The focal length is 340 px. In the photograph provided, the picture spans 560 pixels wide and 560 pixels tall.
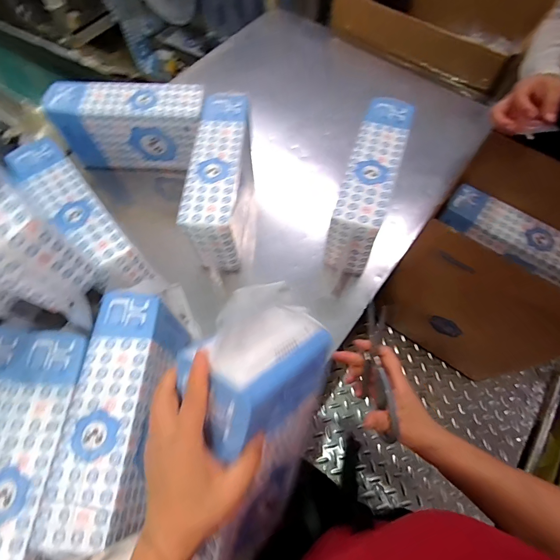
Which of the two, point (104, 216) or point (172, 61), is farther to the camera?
point (172, 61)

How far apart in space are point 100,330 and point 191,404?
292 mm

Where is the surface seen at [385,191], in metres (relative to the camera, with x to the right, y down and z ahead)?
(0.184, -0.154, 0.590)

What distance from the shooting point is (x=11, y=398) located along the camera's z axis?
45.0 cm

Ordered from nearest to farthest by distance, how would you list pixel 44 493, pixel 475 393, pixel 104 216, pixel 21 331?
pixel 44 493, pixel 21 331, pixel 104 216, pixel 475 393

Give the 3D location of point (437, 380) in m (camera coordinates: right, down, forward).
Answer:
(0.424, 0.270, 0.916)

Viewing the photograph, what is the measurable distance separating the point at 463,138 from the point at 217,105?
761 mm

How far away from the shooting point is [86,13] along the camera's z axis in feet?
6.951

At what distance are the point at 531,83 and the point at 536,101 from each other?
28 millimetres

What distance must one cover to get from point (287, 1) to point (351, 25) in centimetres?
62.9

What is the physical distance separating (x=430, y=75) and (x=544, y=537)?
1118 millimetres

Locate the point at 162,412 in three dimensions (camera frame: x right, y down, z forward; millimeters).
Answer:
(-100, 113, 290)

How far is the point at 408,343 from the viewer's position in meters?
0.957

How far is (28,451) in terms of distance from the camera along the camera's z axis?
41.8 cm

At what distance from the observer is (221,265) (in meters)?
0.685

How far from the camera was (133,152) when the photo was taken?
772mm

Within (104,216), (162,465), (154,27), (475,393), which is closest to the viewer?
(162,465)

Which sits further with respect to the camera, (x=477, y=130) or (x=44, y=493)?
(x=477, y=130)

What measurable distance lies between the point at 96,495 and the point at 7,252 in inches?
11.81

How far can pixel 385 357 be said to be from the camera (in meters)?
0.410

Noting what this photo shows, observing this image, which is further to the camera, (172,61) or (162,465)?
(172,61)

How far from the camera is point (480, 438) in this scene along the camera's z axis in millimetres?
864

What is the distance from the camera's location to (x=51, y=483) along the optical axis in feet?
1.336
